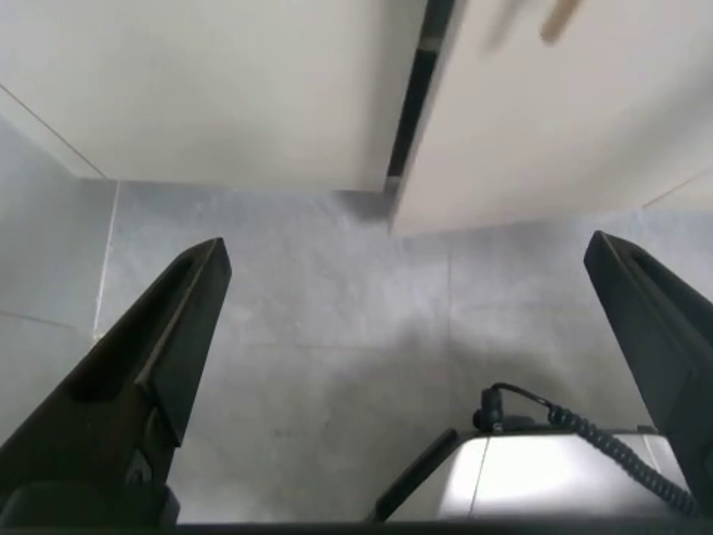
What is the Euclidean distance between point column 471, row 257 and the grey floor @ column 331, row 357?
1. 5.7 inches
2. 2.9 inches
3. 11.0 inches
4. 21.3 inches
3. 11.0 inches

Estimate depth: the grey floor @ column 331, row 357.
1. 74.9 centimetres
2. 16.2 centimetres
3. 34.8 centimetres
1. 74.9 centimetres

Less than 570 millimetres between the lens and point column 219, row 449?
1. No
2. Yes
1. No

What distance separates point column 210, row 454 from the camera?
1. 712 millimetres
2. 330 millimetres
1. 712 millimetres

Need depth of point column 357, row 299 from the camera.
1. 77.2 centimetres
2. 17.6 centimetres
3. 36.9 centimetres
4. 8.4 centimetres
1. 77.2 centimetres

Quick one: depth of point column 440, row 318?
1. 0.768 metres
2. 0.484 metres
1. 0.768 metres

